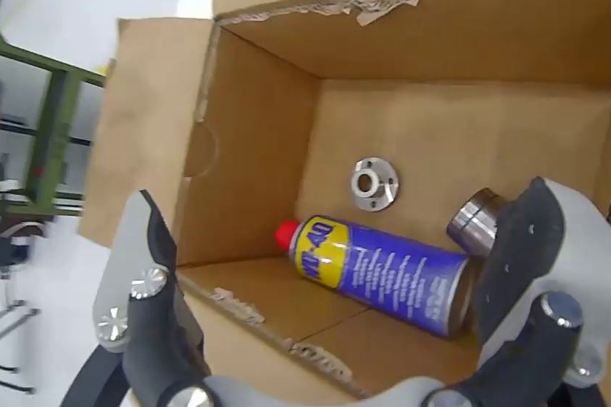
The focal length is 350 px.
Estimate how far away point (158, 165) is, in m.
0.314
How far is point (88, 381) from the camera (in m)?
0.073
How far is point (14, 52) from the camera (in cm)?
123.5
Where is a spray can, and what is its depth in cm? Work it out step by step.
Location: (385, 278)
Opposite edges: (363, 303), (383, 232)
Size in the image = √((383 - 363)² + (303 - 232)²) = 74 px
Actual size ≈ 6.4 cm
Depth = focal length × actual size / size in the image = 350 × 6.4 / 74 = 30.3 cm
